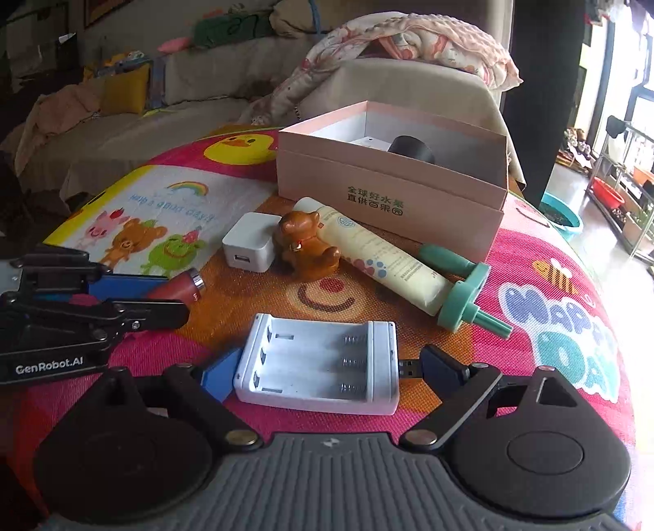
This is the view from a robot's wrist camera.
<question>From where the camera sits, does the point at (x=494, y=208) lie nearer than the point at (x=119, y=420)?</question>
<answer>nope</answer>
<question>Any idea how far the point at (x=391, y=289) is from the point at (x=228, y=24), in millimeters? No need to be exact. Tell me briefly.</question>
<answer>Around 1306 millimeters, point to point.</answer>
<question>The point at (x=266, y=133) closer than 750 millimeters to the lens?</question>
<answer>yep</answer>
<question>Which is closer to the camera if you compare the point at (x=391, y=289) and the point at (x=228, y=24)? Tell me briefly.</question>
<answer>Looks like the point at (x=391, y=289).</answer>
